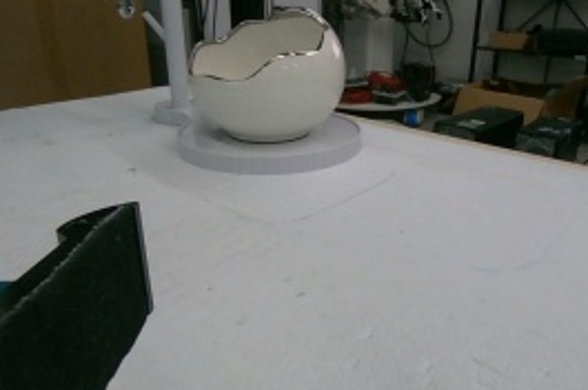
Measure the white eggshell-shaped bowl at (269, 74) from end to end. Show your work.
True size ≈ 12.1 cm
Edges: (191, 75), (342, 75)
Apparent size = 342 − 191 = 151 px
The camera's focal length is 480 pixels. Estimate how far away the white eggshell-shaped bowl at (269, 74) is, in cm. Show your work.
Distance from the camera = focal length × true size ÷ apparent size = 480 × 12.1 ÷ 151 = 38.5 cm
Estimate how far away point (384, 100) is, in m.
3.102
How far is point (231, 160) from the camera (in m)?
0.378
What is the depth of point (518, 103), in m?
2.481
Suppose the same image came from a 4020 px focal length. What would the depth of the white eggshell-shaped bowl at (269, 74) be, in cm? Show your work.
Distance from the camera = focal length × true size ÷ apparent size = 4020 × 12.1 ÷ 151 = 322.1 cm
